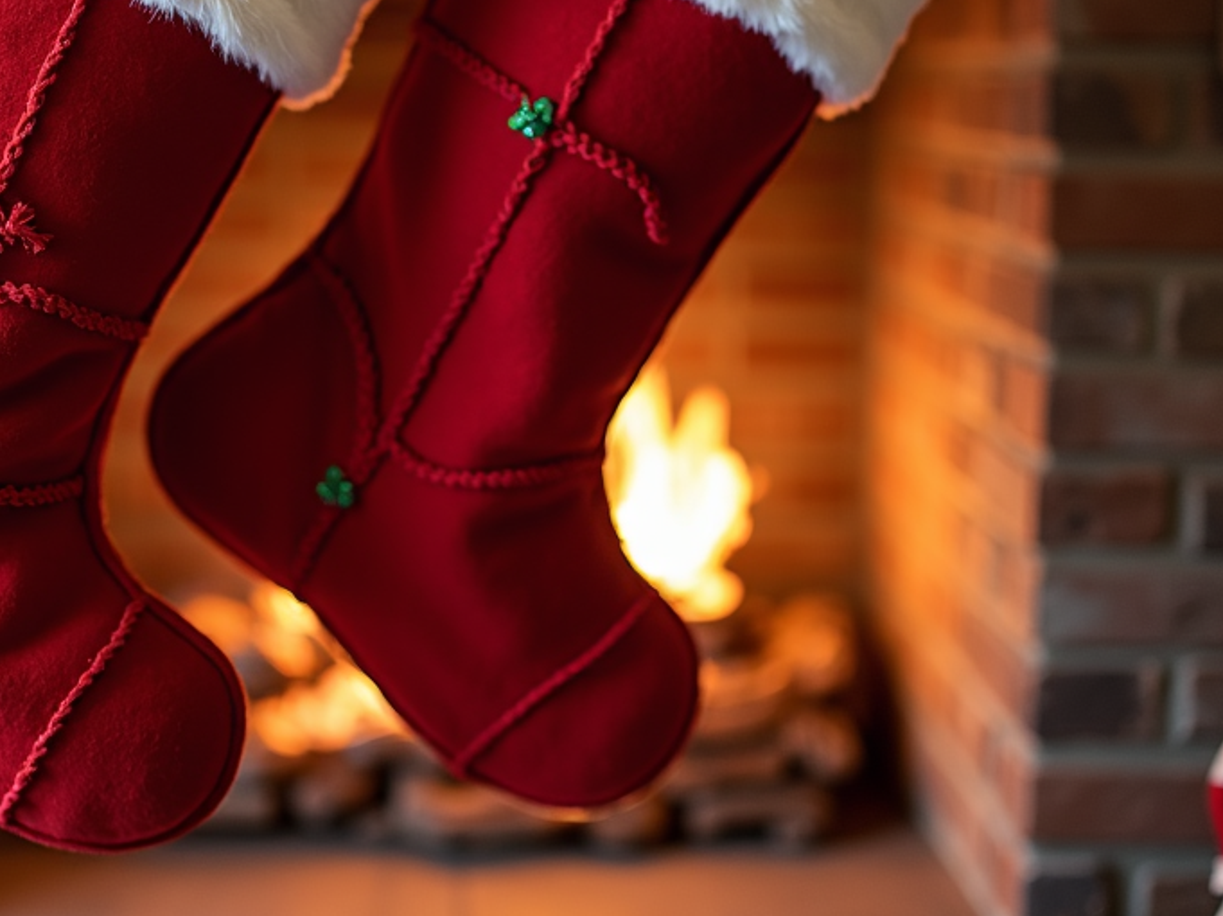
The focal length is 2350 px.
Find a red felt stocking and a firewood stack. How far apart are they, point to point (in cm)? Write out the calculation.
Red felt stocking: at (24, 245), depth ≈ 94.0 cm
Firewood stack: at (422, 807), depth ≈ 149.0 cm
Difference in the image plane ≈ 39.9 cm
Depth difference = 149.0 − 94.0 = 55.0 cm
Total distance = √(difference in the image plane² + depth difference²) = √(39.9² + 55.0²) = 67.9 cm
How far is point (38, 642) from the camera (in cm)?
96.2
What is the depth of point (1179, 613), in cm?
130.3
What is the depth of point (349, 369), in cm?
108.0
